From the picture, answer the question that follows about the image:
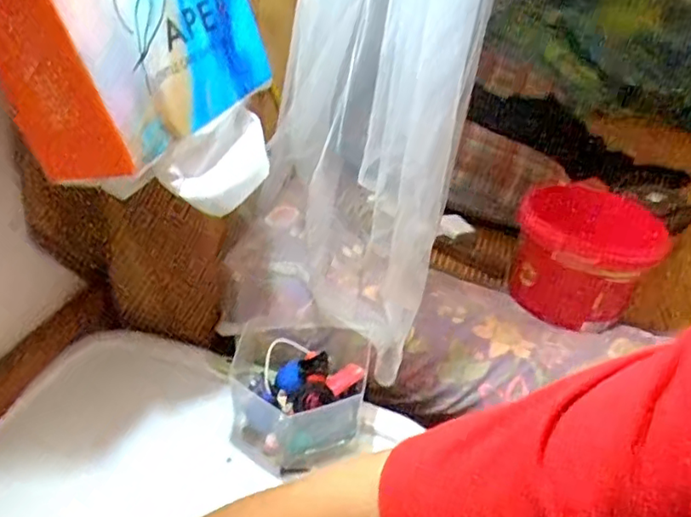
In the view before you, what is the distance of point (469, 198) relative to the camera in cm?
91.5

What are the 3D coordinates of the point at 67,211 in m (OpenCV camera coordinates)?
(-0.255, -0.043, 0.550)

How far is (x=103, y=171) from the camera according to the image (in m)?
0.392

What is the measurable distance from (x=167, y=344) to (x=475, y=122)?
58.7cm

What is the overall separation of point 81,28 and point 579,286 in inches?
22.91

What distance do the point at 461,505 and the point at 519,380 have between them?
0.397 meters

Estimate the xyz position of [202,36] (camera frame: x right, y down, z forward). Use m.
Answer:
(-0.101, -0.158, 0.425)

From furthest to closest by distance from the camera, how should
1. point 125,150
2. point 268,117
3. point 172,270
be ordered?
point 268,117, point 172,270, point 125,150

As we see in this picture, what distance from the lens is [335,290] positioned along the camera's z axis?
1.998 feet

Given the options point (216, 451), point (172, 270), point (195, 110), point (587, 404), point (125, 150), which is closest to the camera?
point (587, 404)

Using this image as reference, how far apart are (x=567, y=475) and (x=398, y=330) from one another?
41.2 centimetres

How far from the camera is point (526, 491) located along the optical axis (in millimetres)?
216

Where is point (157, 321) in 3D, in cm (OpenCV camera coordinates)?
(-19.1, 6.4, 60.7)

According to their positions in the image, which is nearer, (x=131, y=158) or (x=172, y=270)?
(x=131, y=158)

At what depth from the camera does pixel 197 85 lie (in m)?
0.424

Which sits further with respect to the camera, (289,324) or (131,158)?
(289,324)

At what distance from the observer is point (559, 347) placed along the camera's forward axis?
0.657 metres

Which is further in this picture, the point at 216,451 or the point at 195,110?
the point at 216,451

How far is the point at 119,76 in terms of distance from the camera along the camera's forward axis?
1.194ft

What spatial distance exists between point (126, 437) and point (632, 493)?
0.447 meters

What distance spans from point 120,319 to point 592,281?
0.518 m

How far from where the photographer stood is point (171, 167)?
0.420 metres

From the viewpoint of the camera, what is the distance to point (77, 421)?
1.716ft
